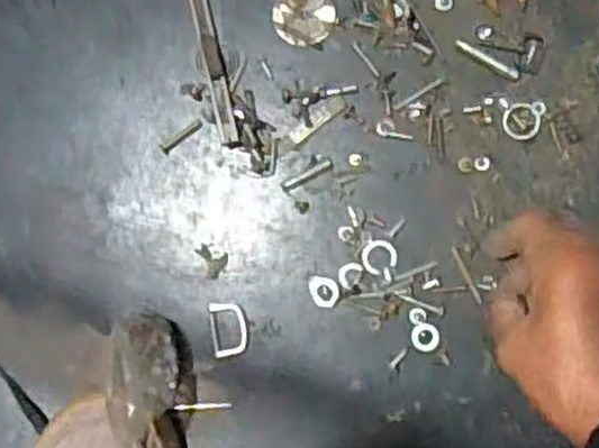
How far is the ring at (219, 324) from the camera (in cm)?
49.9
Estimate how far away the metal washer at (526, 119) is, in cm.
51.1
